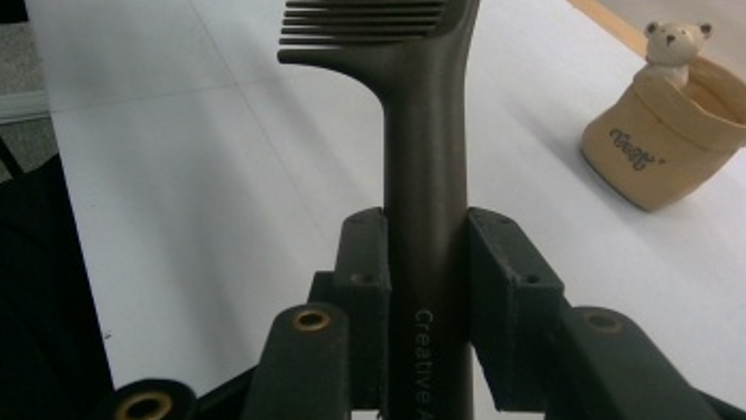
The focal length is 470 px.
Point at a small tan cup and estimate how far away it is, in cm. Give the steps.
Position in the image: (661, 141)
Opposite edges: (614, 188), (728, 73)
Size in pixels = sqrt((728 - 614)^2 + (188 - 73)^2) = 162 px
Physical size ≈ 10.0 cm
Depth = focal length * physical size / size in pixels = 470 * 10.0 / 162 = 29.0 cm
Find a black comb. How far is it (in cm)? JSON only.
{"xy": [378, 26], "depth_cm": 9.4}
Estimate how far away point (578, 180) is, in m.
0.320
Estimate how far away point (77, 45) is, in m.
0.300
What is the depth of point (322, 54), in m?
0.094
